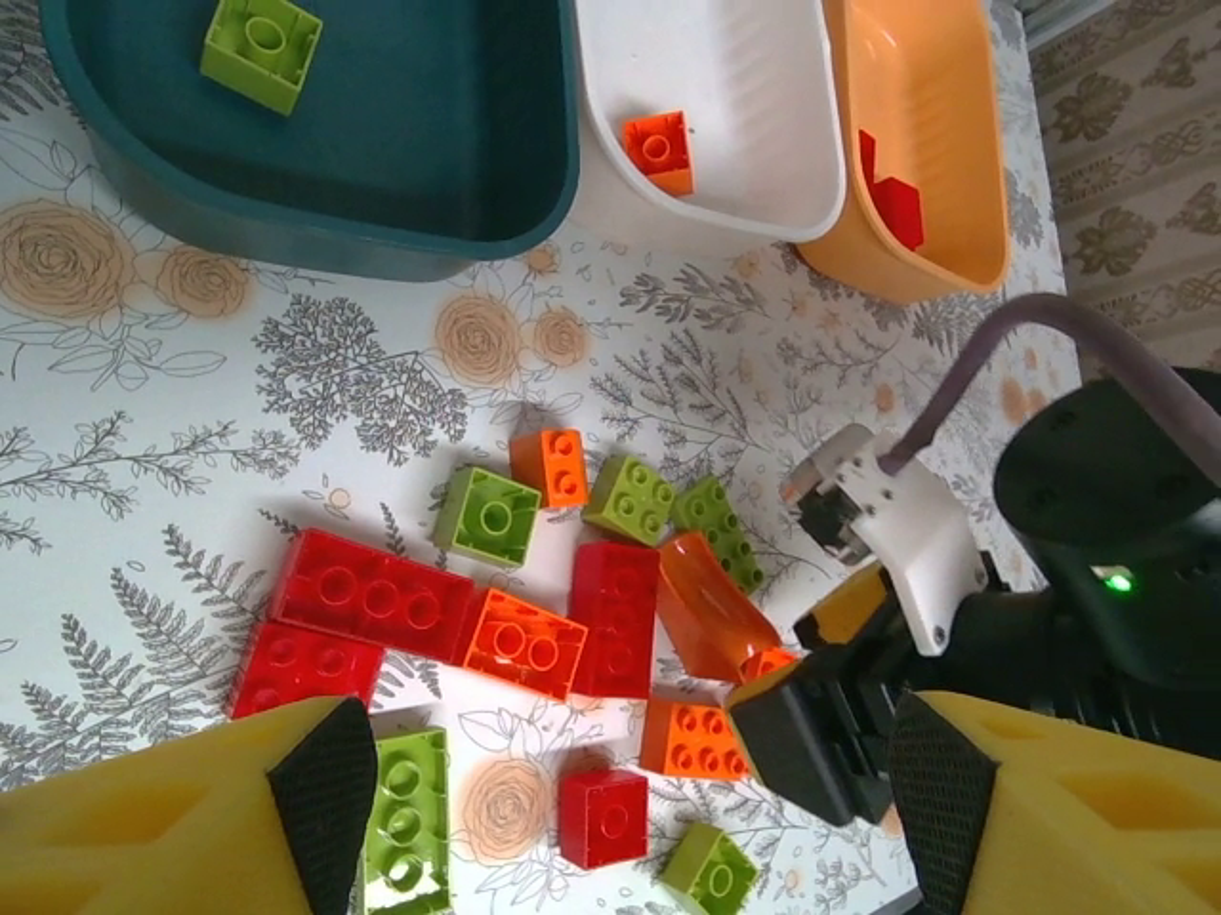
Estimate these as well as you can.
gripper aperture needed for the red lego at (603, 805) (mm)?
36

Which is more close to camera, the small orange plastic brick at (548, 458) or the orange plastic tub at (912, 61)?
small orange plastic brick

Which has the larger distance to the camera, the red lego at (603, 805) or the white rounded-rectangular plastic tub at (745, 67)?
white rounded-rectangular plastic tub

